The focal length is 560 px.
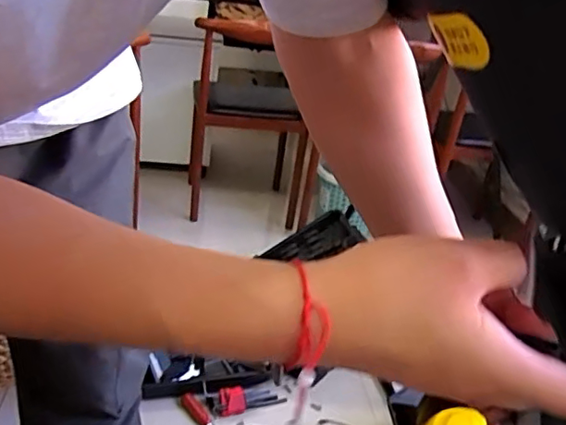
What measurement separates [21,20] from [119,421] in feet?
1.979

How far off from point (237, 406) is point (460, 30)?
1.095 m

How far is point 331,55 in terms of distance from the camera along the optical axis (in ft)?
1.251

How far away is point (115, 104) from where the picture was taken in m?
0.559

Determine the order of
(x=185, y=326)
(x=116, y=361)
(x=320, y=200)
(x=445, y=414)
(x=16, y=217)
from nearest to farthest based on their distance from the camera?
1. (x=185, y=326)
2. (x=16, y=217)
3. (x=116, y=361)
4. (x=445, y=414)
5. (x=320, y=200)

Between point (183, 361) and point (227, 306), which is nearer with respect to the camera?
point (227, 306)

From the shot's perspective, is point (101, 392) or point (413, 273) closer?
point (413, 273)

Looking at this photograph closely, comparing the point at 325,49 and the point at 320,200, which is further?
the point at 320,200

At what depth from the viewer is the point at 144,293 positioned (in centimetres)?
23.2

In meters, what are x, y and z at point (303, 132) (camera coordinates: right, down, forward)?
(0.065, -0.260, 1.820)

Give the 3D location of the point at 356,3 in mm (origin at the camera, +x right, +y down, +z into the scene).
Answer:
(44, -127, 341)

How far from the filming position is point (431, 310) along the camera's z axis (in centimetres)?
23.0

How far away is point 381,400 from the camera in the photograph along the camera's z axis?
1.283 m

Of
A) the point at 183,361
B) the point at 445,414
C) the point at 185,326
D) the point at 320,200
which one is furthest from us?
the point at 320,200

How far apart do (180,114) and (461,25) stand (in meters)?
1.783

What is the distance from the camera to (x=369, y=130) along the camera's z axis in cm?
40.0

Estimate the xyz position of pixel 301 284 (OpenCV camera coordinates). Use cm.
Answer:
(0.7, 2.9, 23.4)

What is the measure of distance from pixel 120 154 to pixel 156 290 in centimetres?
39.0

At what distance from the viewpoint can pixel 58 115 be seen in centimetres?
51.1

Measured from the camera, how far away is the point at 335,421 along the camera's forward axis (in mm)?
1226

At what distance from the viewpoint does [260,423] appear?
1.192 meters

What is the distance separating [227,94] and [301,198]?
1.456 ft

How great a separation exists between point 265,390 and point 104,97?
2.911 feet
